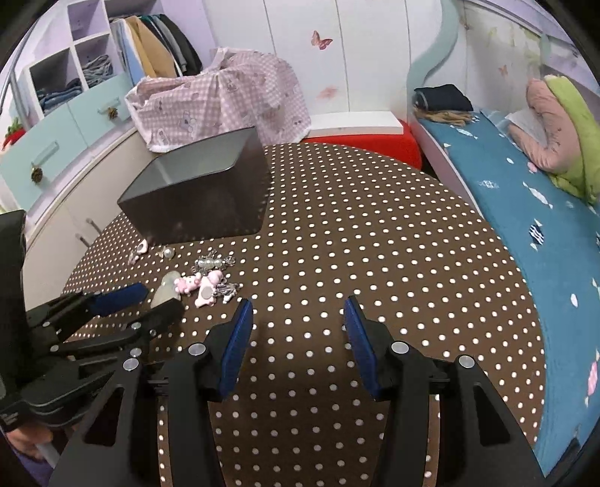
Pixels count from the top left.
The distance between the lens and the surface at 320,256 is 17.7 cm.
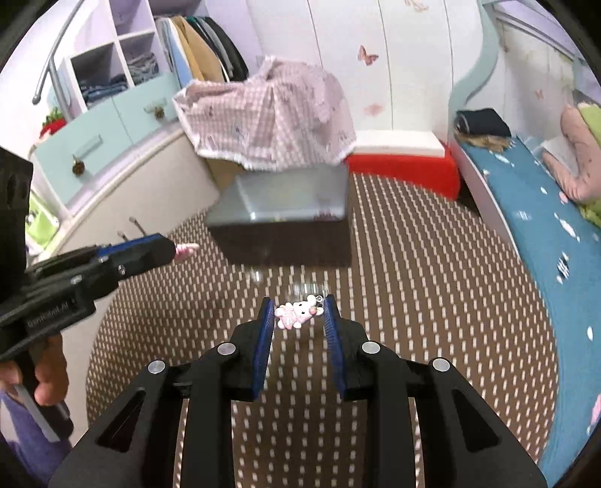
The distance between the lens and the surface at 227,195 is 25.6 cm.
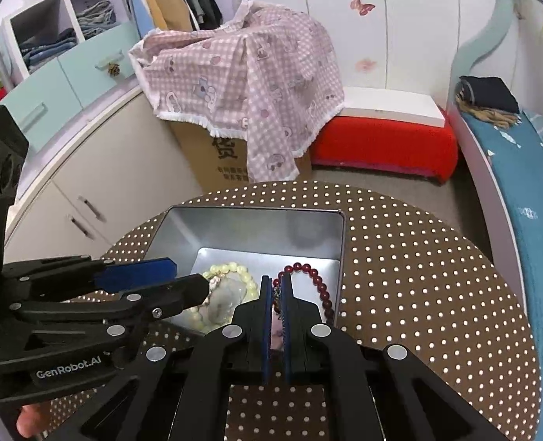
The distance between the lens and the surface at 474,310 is 14.2 cm.
